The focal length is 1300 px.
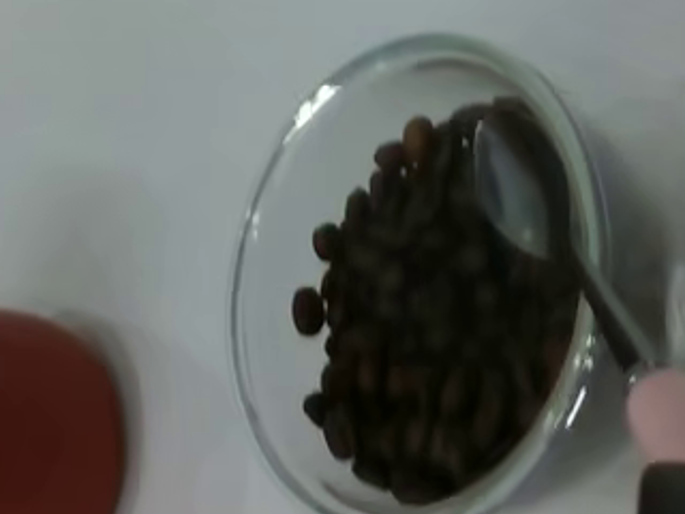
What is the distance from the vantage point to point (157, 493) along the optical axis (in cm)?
39.1

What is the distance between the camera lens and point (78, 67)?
462mm

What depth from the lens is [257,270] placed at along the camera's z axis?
26.4cm

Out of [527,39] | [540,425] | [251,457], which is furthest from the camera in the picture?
[251,457]

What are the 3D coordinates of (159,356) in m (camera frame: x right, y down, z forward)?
(-0.056, 0.031, 0.401)

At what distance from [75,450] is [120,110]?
0.119 m

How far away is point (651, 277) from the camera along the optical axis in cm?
22.3

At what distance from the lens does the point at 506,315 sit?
0.777 feet

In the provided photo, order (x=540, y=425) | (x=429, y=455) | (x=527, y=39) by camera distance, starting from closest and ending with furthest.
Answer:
(x=540, y=425) < (x=429, y=455) < (x=527, y=39)

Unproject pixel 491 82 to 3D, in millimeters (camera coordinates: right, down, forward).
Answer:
(27, -31, 233)

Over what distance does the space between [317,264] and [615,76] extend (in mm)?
86

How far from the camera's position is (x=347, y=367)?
0.254 metres

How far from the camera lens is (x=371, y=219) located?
0.261 meters

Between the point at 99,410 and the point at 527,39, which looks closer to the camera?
the point at 527,39

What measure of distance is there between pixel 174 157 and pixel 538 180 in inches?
7.92

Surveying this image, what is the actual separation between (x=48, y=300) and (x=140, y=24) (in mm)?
101

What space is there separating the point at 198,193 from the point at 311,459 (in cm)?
16.3

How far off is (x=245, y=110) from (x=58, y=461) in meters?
0.118

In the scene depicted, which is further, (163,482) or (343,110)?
(163,482)

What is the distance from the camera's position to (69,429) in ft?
1.266

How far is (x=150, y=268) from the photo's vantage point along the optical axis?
412 millimetres

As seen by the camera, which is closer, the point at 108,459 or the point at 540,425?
the point at 540,425

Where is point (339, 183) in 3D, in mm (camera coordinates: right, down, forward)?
(-1, -15, 267)
